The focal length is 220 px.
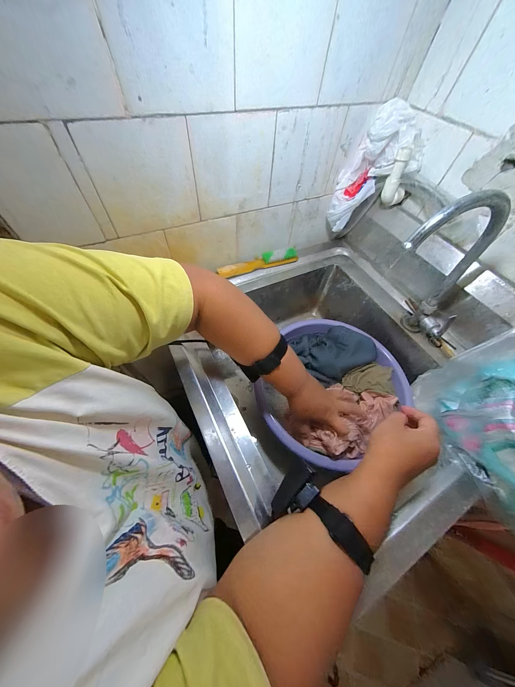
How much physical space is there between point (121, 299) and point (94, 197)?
0.810 feet

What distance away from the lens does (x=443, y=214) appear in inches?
10.87

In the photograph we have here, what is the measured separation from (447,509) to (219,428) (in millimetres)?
345

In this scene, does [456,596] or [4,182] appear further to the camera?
[456,596]

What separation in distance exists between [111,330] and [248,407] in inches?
16.27

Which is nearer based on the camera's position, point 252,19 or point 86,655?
point 86,655

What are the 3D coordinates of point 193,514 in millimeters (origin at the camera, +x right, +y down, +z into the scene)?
(-94, 251, 327)

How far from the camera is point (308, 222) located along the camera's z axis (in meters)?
0.572

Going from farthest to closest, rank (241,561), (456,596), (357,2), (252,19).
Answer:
1. (456,596)
2. (357,2)
3. (252,19)
4. (241,561)

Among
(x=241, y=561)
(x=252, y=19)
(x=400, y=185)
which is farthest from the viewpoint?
(x=400, y=185)

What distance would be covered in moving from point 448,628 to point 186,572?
1.093m

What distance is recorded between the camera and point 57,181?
12.30 inches

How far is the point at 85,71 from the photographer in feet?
0.829

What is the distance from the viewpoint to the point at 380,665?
71.8 cm

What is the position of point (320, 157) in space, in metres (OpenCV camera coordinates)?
(0.129, -0.379, 0.456)

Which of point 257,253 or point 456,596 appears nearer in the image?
point 257,253

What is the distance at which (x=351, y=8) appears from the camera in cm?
31.4

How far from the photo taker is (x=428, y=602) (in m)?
0.779

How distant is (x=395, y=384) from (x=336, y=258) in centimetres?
35.7

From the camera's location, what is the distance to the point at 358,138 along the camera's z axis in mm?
451

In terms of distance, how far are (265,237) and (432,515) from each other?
585 millimetres

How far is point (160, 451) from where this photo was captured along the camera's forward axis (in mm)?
326

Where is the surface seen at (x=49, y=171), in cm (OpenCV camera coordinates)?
(-28.0, -23.1, 30.1)
